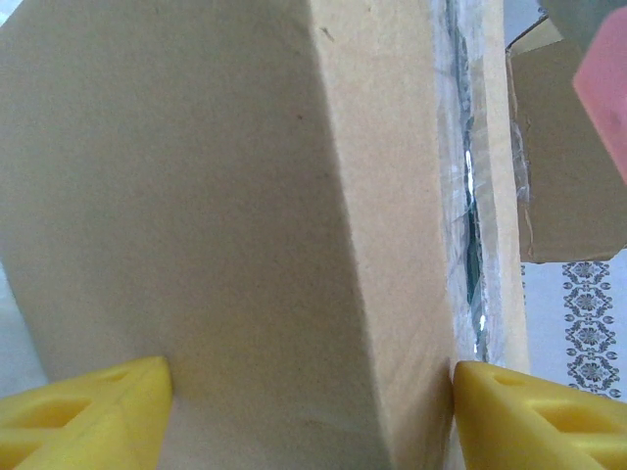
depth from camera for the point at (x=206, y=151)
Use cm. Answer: 6.4cm
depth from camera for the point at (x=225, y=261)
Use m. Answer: 0.069m
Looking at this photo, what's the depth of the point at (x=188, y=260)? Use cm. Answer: 7.5cm
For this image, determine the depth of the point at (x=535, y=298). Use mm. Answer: 728mm
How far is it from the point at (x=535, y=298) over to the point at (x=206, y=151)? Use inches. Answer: 32.0in
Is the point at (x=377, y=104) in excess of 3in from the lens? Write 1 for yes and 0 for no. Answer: 0
